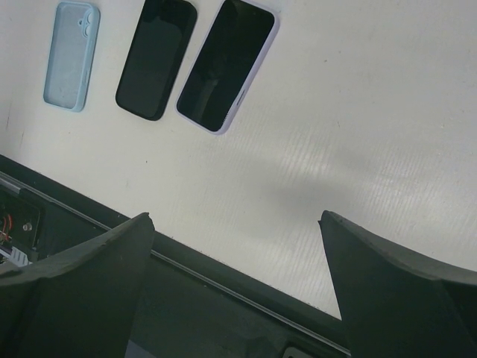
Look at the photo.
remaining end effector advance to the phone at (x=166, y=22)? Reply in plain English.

30.0 centimeters ahead.

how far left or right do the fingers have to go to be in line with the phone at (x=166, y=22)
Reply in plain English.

It comes to 8.9 centimeters left.

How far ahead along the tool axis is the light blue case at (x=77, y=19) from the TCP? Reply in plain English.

Around 36.6 centimeters to go.

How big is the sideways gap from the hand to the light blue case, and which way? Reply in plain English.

23.4 centimeters left, roughly.

